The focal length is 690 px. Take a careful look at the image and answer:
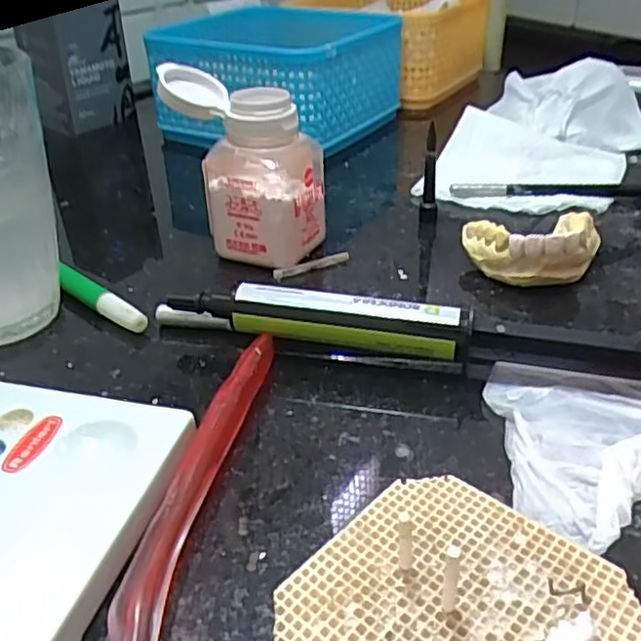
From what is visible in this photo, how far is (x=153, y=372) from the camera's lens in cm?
24.1

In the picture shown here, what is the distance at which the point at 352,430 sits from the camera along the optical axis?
8.37 inches

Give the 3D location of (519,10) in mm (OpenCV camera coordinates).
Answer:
(190, -296, 663)

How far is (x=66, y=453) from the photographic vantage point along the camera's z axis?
0.192 metres

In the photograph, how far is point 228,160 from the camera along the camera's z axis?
28.5 centimetres

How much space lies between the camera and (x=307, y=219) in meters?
0.300

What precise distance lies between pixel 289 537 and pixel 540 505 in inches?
2.65

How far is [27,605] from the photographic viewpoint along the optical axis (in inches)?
5.96

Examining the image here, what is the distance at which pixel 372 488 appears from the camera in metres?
0.191

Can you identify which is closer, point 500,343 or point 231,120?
point 500,343

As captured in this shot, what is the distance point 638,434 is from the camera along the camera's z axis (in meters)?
0.204

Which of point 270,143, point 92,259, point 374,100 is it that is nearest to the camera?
point 270,143

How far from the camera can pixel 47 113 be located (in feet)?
1.543

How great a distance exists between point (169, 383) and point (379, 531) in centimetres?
9.9

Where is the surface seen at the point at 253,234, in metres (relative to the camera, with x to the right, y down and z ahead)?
(-0.028, -0.036, 0.293)

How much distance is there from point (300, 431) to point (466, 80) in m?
0.427

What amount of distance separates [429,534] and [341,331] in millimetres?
85

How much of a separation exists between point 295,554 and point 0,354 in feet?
0.477

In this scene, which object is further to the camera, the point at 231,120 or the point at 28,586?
the point at 231,120

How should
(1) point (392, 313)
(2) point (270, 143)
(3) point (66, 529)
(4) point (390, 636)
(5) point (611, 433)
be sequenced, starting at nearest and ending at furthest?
(4) point (390, 636)
(3) point (66, 529)
(5) point (611, 433)
(1) point (392, 313)
(2) point (270, 143)

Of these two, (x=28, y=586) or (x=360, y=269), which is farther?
(x=360, y=269)

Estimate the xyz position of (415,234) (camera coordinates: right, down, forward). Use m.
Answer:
(0.045, -0.041, 0.331)

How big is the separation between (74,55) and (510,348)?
1.197ft
